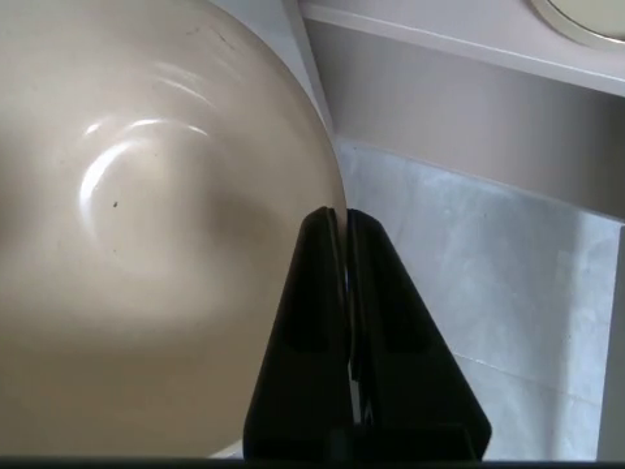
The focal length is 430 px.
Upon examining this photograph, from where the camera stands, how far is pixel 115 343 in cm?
16.6

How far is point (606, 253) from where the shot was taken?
61.7cm

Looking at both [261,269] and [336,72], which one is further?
[336,72]

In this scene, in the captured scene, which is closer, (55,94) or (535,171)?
(55,94)

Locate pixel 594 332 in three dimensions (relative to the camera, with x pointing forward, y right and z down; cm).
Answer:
(61.0, 40.3, 14.1)

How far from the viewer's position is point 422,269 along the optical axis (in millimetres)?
657

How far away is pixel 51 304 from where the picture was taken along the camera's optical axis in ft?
0.530

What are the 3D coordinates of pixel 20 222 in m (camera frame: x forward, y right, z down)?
(0.160, -0.111, -0.005)

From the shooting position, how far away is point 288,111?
13.3cm

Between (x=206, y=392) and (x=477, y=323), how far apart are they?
0.567m

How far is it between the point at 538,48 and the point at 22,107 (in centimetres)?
28.4

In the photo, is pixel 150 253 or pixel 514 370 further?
pixel 514 370

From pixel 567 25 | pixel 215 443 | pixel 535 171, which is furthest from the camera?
pixel 535 171

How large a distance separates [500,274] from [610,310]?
0.155 m

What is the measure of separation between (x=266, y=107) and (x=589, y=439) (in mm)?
696

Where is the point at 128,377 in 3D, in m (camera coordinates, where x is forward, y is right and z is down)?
(0.159, -0.069, 0.053)

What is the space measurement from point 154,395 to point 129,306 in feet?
0.124

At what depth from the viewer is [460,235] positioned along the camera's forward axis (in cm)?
65.2

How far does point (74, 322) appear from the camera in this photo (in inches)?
6.43

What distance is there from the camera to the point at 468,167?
0.537 metres

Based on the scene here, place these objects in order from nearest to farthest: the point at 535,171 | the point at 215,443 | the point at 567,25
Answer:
the point at 215,443, the point at 567,25, the point at 535,171

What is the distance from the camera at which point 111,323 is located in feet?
0.552

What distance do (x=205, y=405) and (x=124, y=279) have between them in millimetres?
63
